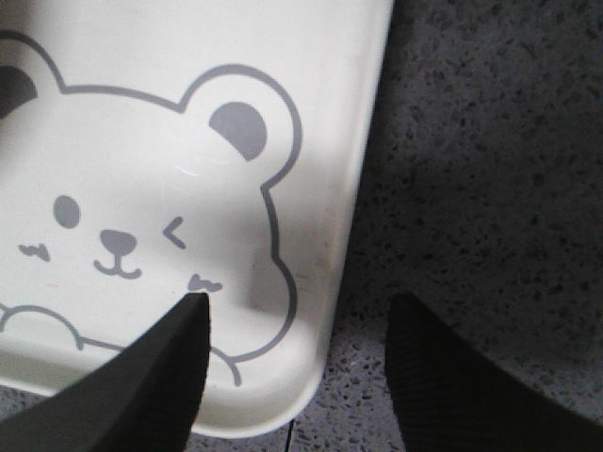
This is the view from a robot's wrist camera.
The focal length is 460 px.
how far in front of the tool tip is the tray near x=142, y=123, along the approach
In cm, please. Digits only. 3.1
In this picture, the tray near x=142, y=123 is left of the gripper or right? left
